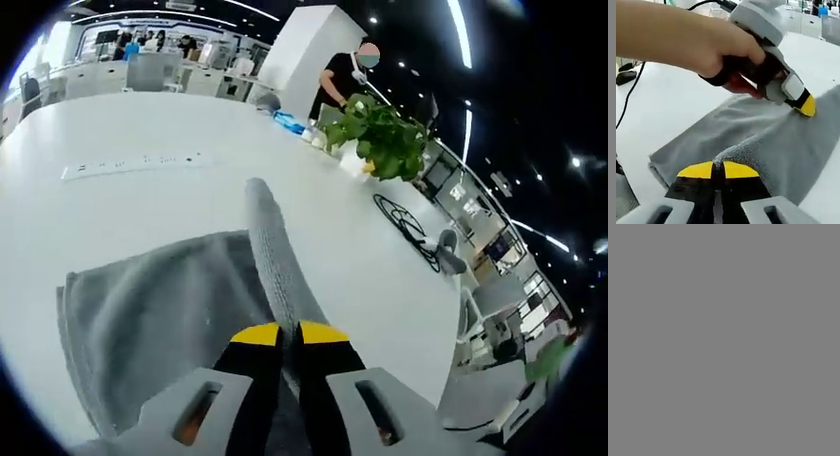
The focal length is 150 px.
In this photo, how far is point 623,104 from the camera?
0.355 meters

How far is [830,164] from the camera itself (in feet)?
0.681

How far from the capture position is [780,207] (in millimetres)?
57

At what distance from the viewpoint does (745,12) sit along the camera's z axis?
13.1 centimetres

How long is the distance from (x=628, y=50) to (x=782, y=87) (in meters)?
0.161

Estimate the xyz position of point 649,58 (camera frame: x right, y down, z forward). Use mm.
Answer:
(-74, -49, 119)

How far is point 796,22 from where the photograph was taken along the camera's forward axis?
219.0 cm

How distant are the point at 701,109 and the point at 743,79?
171 mm

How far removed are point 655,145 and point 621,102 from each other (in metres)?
0.228

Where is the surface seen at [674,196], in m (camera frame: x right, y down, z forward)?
(-0.027, 0.045, 0.065)

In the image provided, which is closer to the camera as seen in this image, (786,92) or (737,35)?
(737,35)

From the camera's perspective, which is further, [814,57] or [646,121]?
[814,57]

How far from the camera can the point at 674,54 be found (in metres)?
0.120

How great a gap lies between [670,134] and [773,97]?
0.209m

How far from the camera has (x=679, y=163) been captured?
0.231m

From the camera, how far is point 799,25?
2.163 meters

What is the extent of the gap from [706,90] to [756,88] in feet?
0.715

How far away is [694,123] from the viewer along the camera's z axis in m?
0.302

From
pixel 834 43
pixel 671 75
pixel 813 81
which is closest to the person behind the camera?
pixel 813 81

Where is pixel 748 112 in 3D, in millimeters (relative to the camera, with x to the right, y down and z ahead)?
(44, 0, 319)

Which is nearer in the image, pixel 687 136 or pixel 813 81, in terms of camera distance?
pixel 687 136

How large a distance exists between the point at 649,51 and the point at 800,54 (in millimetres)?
645

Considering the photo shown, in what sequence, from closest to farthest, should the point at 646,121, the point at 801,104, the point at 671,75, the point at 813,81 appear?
1. the point at 801,104
2. the point at 646,121
3. the point at 813,81
4. the point at 671,75
